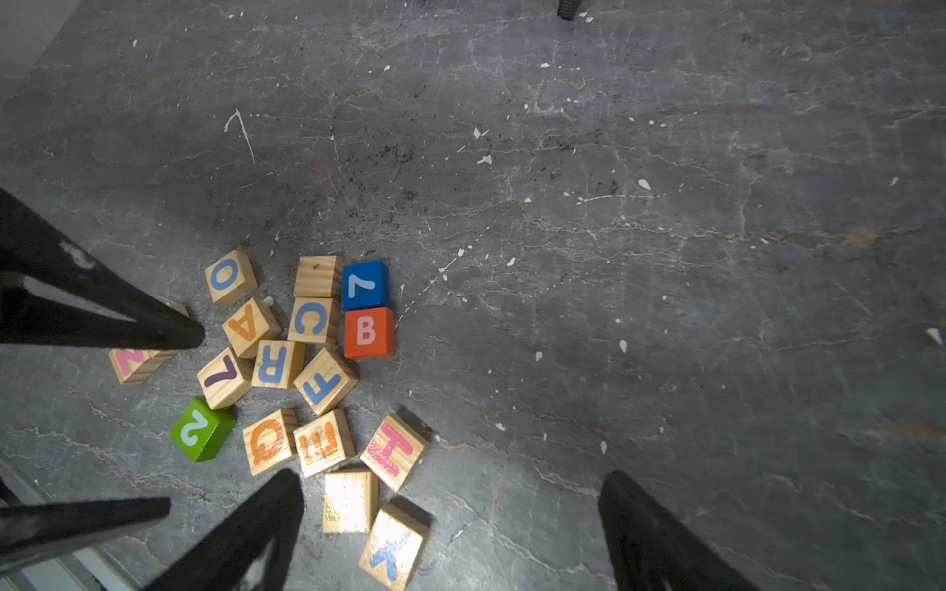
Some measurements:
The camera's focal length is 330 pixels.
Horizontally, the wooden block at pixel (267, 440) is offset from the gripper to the left.
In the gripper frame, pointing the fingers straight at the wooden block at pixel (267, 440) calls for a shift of 12.3cm to the left and 8.6cm down.
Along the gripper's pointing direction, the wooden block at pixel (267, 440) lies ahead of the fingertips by 9.0cm.
